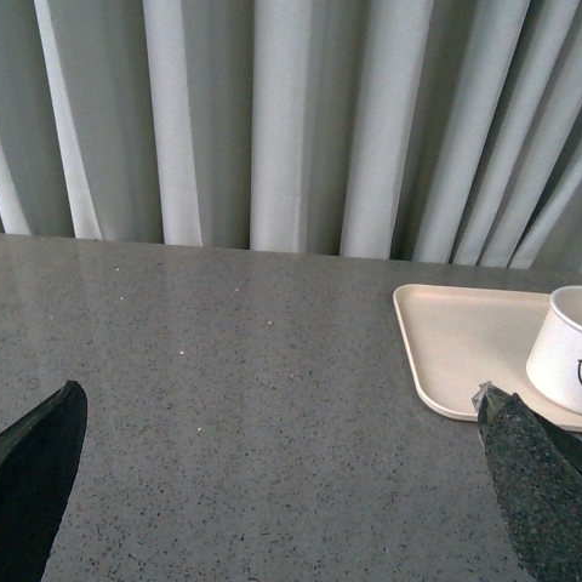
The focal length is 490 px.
Horizontal alignment with the white mug near (576, 358) requires moving which way, left or right?
=> right
How much farther forward along the approach axis is the white mug near (576, 358) than the fingertips?
=> around 243 mm
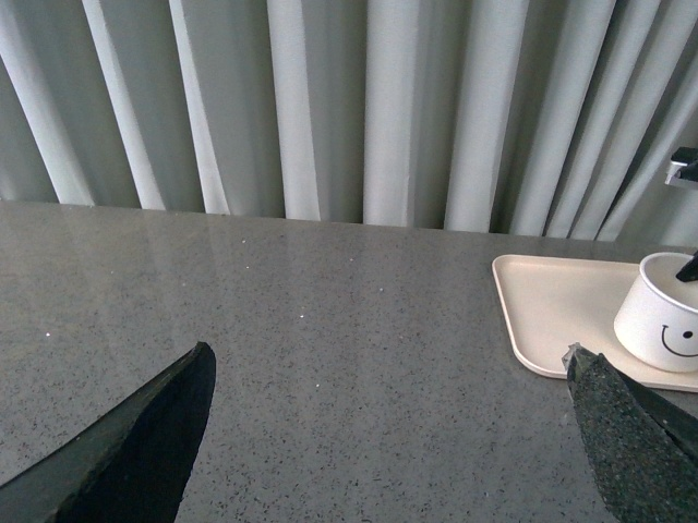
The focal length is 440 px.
Horizontal alignment with the white mug near (656, 324) requires moving which way, left or right?
=> right
How much farther forward along the approach axis is the white mug near (656, 324) than the fingertips?
=> around 243 mm
